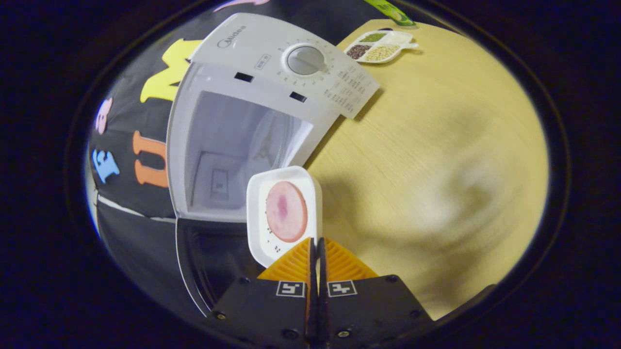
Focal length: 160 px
Prompt: Depth to the square white tray near (x=283, y=213), please.
a. 19 cm b. 9 cm c. 2 cm d. 4 cm
Response: a

Prompt: is pixel (x=318, y=123) closer than 10 cm to the camera
a. No b. Yes
Response: a

Prompt: Tell me how far into the scene pixel (x=281, y=229) sits, measured from the camera.
a. 9 cm b. 19 cm c. 2 cm d. 4 cm
Response: b

Prompt: Guess how far pixel (x=251, y=239) is from the lens.
a. 22 cm b. 10 cm
Response: a

